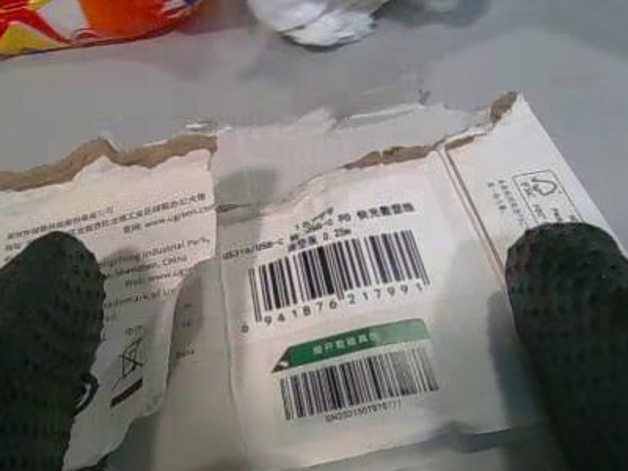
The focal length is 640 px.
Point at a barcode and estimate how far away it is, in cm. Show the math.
Position in the image: (399, 372)
Endpoints: (282, 398), (433, 366)
Apparent size = √((433 − 282)² + (398 − 366)²) = 154 px
Physical size ≈ 2.5 cm
Distance from the camera = focal length × physical size ÷ apparent size = 640 × 2.5 ÷ 154 = 10.4 cm
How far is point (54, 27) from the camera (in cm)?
22.2
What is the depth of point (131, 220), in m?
0.141
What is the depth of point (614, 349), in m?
0.071
